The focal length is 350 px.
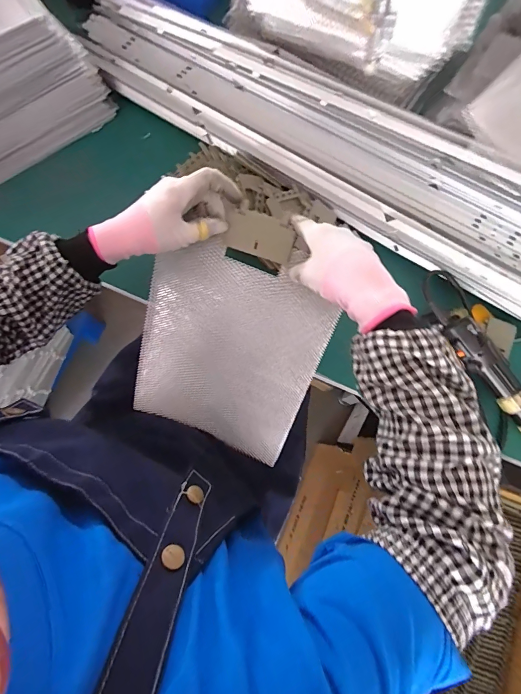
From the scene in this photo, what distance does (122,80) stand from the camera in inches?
22.78

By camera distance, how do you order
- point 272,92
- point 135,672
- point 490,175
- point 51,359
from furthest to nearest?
point 51,359, point 272,92, point 490,175, point 135,672

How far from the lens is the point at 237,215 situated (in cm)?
43.2

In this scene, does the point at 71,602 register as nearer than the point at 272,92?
Yes

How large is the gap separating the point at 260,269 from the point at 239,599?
0.34 metres

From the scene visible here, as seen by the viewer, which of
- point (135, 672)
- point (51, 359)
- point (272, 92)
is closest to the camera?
point (135, 672)

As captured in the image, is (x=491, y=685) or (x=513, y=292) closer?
(x=513, y=292)

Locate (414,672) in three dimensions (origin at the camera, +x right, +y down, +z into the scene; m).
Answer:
(0.093, 0.197, 0.213)

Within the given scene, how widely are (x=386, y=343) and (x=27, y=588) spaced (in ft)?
0.91

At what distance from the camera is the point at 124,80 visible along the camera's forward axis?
0.58m

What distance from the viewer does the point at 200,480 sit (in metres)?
0.32

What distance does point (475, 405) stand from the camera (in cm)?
31.0

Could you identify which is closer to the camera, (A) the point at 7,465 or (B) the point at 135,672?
(B) the point at 135,672

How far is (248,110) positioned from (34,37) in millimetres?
303

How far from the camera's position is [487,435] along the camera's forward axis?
283mm

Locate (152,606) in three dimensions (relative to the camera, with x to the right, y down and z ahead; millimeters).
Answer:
(-62, 150, 204)

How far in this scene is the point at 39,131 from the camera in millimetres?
554

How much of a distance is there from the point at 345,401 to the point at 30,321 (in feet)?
3.28

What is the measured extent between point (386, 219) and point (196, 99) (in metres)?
0.35

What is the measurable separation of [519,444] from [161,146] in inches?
28.59

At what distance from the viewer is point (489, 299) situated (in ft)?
1.65

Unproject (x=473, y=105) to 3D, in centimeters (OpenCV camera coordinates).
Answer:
(26.5, -30.0, 43.8)

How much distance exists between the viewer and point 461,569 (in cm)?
23.9
